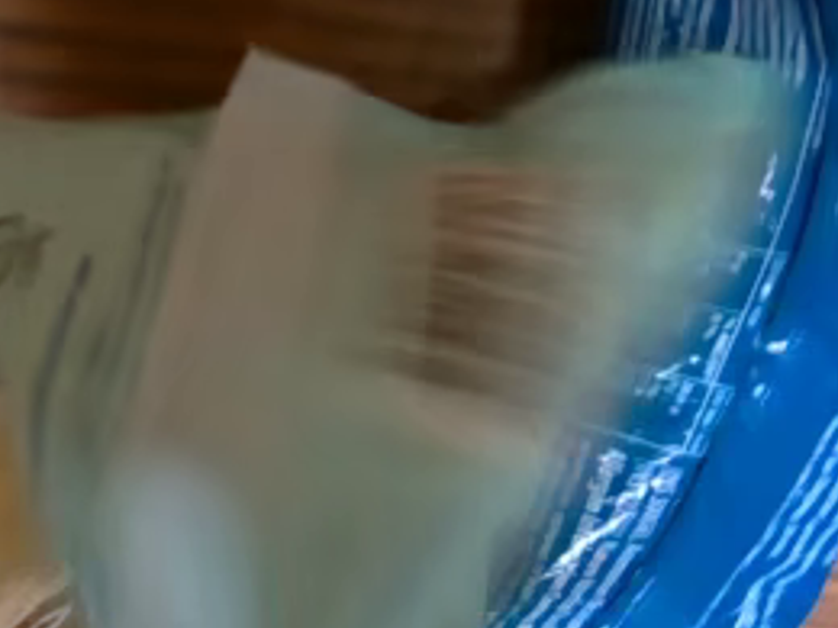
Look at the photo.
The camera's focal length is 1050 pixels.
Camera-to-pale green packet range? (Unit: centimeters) 10.5cm from the camera.
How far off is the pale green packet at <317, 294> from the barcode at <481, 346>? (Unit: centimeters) Straight line: 1.7cm.
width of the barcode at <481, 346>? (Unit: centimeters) Somewhere near 1.5cm.
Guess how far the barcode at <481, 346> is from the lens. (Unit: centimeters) 10.6cm from the camera.
